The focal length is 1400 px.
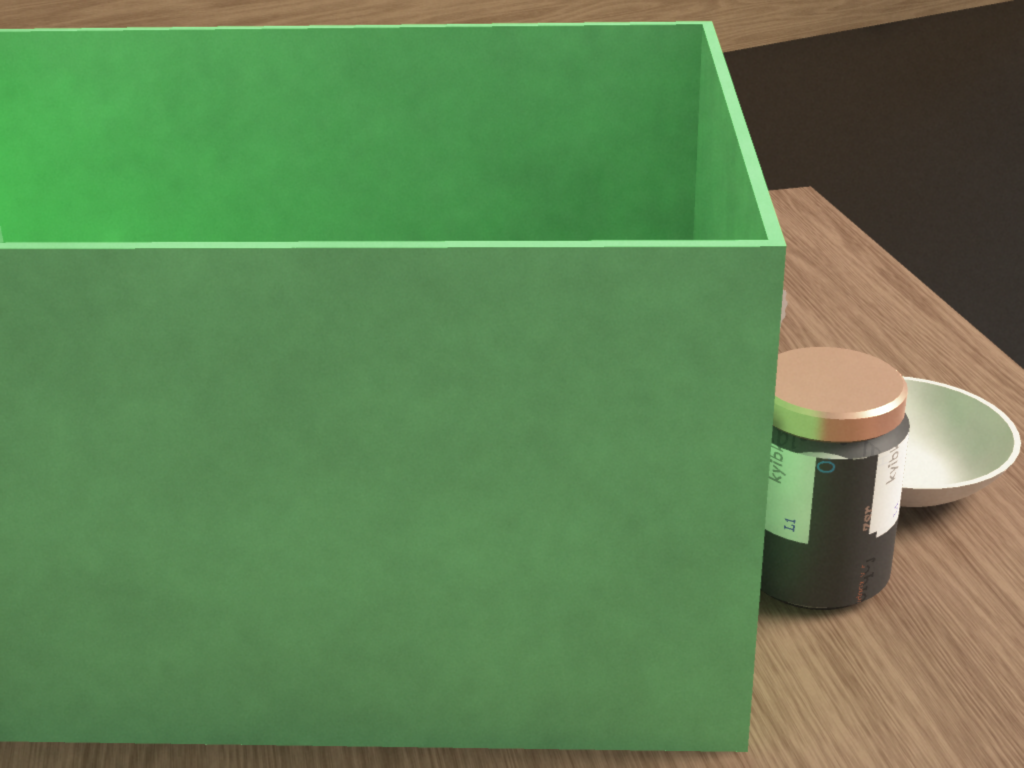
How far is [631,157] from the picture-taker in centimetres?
75.7

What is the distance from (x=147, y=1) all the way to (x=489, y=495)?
3514 mm

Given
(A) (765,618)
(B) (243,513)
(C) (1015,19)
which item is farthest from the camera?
(C) (1015,19)

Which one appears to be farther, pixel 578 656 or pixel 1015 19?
pixel 1015 19

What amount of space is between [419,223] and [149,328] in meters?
0.311

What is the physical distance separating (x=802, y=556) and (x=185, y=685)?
0.272 meters

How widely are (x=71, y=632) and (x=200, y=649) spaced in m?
0.051

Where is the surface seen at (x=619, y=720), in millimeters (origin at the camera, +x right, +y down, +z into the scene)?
(43, 135, 562)

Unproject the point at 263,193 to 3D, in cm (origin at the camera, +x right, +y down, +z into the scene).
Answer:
(-13.7, -10.5, 77.6)

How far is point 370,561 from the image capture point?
530mm

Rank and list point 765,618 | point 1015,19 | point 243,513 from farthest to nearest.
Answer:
point 1015,19 > point 765,618 > point 243,513

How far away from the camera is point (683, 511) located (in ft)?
1.684

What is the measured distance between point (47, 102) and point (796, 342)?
46.7 cm

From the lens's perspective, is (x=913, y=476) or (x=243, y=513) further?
(x=913, y=476)

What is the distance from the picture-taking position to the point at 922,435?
0.769m

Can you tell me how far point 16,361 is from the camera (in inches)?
19.51

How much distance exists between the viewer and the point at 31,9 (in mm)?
3593

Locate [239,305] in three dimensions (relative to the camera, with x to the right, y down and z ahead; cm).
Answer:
(-9.3, -2.7, 48.1)

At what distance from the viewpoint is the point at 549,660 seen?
1.800 feet

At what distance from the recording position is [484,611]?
539 mm

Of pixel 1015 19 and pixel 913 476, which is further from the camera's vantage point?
pixel 1015 19

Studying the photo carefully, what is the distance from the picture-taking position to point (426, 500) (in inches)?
20.31

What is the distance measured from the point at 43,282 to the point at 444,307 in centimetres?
13.8
